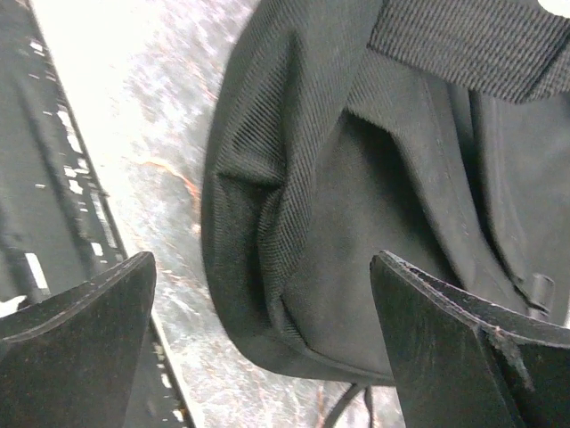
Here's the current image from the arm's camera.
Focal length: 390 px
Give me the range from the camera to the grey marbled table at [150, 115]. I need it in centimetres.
22.8 cm.
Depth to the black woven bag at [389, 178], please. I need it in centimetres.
22.9 cm.
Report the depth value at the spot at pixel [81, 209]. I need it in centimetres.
19.8 cm.
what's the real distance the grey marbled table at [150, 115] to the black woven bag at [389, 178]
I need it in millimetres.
148 mm.
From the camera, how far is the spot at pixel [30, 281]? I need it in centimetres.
18.0 cm.
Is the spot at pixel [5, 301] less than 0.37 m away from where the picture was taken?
Yes.
